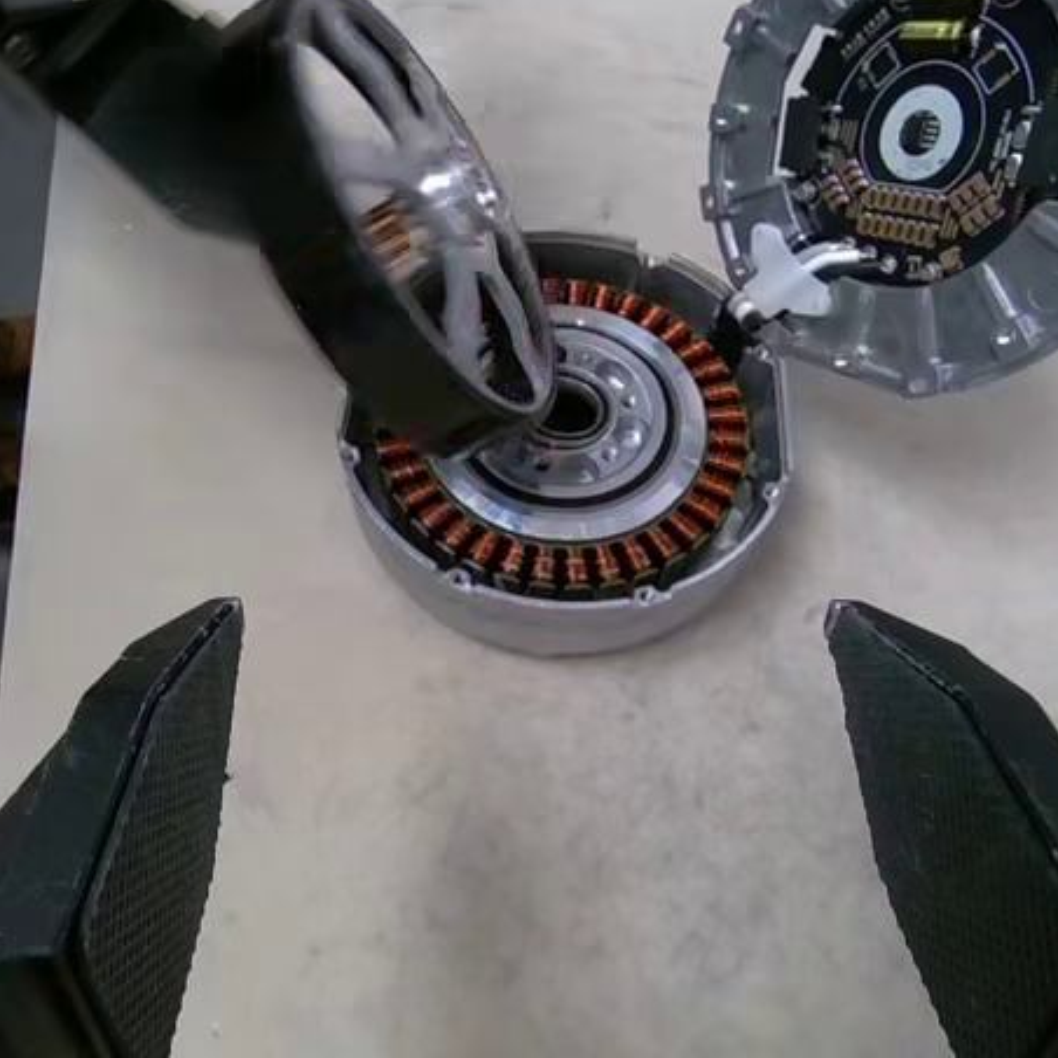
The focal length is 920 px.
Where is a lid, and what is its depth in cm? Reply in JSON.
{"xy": [424, 314], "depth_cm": 13.6}
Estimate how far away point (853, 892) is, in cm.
15.8
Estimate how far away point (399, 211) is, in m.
0.15
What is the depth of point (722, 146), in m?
0.18
